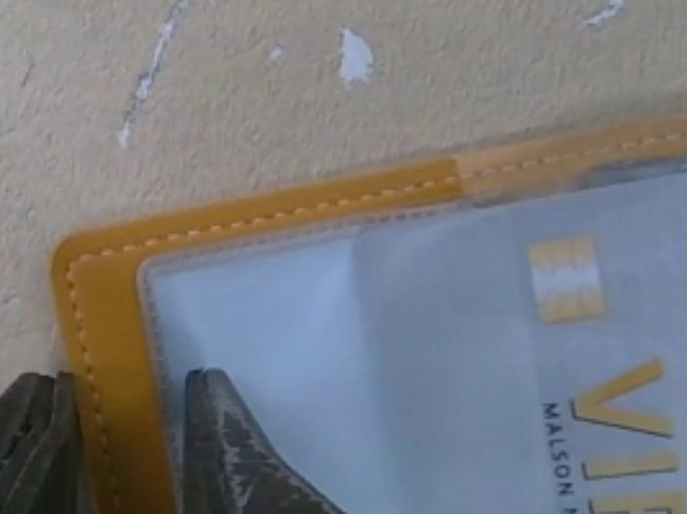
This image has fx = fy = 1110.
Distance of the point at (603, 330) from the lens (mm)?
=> Its depth is about 153 mm.
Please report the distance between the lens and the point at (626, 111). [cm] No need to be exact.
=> About 16 cm from the camera.
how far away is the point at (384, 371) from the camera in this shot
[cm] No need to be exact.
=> 15 cm.
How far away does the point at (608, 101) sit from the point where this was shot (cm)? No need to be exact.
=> 16 cm from the camera.
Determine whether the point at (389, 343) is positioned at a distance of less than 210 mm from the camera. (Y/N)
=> Y
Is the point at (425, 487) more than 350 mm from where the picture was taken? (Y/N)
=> N
